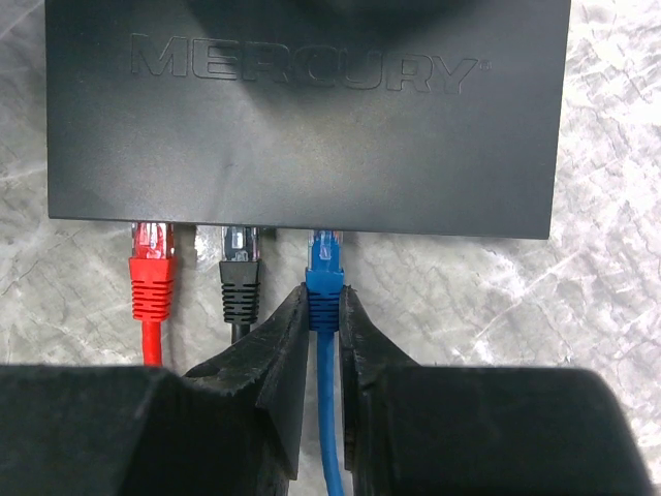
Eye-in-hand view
1. How far apart, point to point, are the spot at pixel [159, 190] and the spot at pixel [404, 48] in cm? Number only.
8.7
2. How much larger is the depth of the spot at pixel [578, 27] than that of the spot at pixel [90, 151] in cm? Number only.
2.9
3. How far does the spot at pixel [404, 48] lie from the point of view of this shot in cm? Number only.
12.4
4. How far back is the spot at pixel [20, 278] relative to the spot at pixel [159, 190], as seen by the camera in cm? Number only.
2.3
5. What is the distance between the camera and the spot at pixel [641, 227] in cm? Number only.
16.1
6. Camera distance of the spot at pixel [596, 83] in cm? Number only.
15.4
